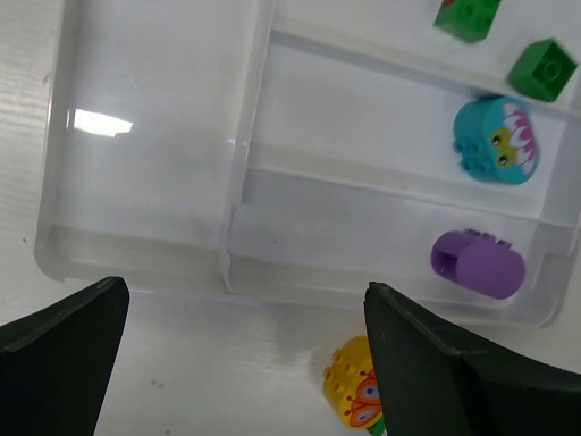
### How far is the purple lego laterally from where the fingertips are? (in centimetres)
15.8 centimetres to the right

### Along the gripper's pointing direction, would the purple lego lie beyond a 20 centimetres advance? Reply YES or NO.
NO

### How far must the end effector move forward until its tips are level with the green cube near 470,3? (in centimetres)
approx. 22.4 centimetres

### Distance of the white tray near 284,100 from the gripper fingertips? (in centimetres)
approx. 18.3 centimetres

